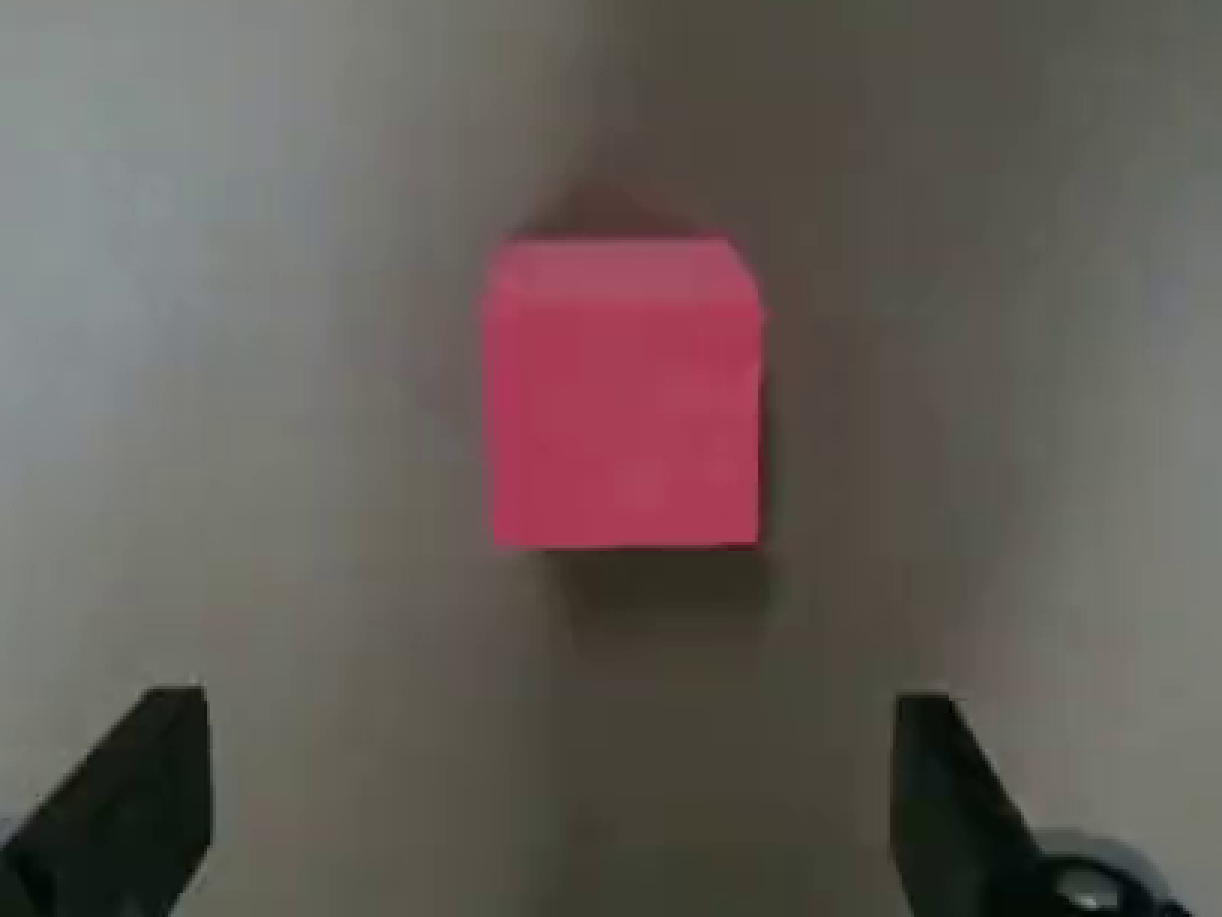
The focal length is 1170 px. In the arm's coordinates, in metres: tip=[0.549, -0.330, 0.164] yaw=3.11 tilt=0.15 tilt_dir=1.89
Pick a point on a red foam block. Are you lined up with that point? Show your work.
Red foam block: at (621, 394)
Spot straight below the gripper: (564, 445)
Gap right in the picture ≈ 0.013 m
Gap up in the picture ≈ 0.010 m
Picture right, in the arm's axes = (cos(yaw), sin(yaw)) = (cos(3.11), sin(3.11)) = (-1.000, 0.032)
Picture up, in the arm's axes = (-sin(yaw), cos(yaw)) = (-0.032, -1.000)
Move = gap right × picture right + gap up × picture up = 0.013 × (-1.000, 0.032) + 0.010 × (-0.032, -1.000) = (-0.013, -0.010) m
Target = tip + move = (0.549, -0.330) + (-0.013, -0.010) = (0.536, -0.340) m
Distance to move = √((-0.013)² + (-0.010)²) = 0.016 m
Lined up (within 0.02 m)? 0.016 < 0.02, so yes
